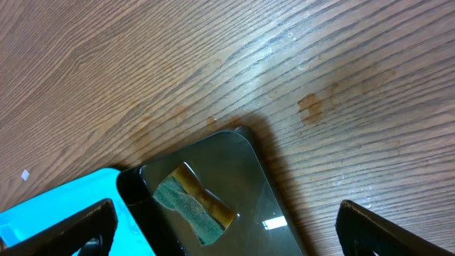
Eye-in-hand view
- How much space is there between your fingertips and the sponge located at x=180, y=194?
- 18 centimeters
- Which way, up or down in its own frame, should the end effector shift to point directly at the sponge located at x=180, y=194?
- down
